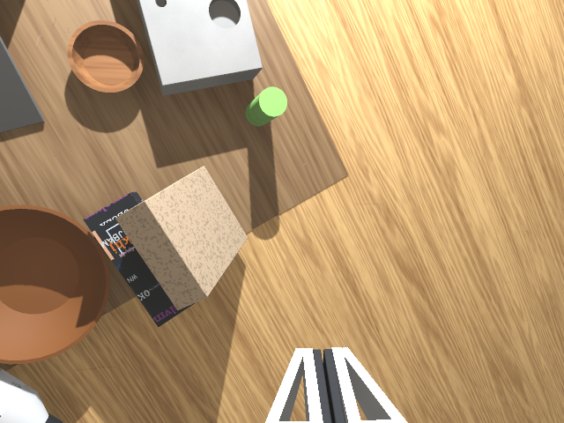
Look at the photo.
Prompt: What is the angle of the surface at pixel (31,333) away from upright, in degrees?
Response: 43

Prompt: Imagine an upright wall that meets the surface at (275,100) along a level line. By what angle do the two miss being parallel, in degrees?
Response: 90

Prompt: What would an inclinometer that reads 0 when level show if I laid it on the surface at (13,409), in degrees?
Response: 43

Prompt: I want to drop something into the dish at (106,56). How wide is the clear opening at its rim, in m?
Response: 0.05

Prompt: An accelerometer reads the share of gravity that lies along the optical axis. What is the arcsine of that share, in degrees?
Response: 73

